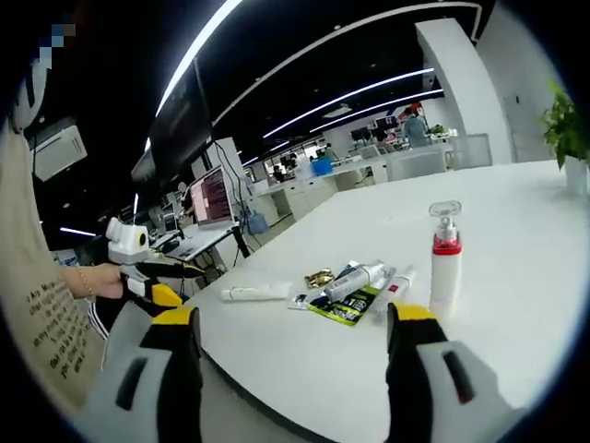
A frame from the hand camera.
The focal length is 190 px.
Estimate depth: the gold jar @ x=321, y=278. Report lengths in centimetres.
42.6 centimetres
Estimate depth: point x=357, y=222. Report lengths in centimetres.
65.6 centimetres
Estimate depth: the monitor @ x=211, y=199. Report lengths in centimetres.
77.3 centimetres
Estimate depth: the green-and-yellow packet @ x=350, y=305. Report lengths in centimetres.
30.3 centimetres
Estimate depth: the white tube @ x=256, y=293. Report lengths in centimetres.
42.7 centimetres
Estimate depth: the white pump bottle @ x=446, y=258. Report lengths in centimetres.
15.5 centimetres
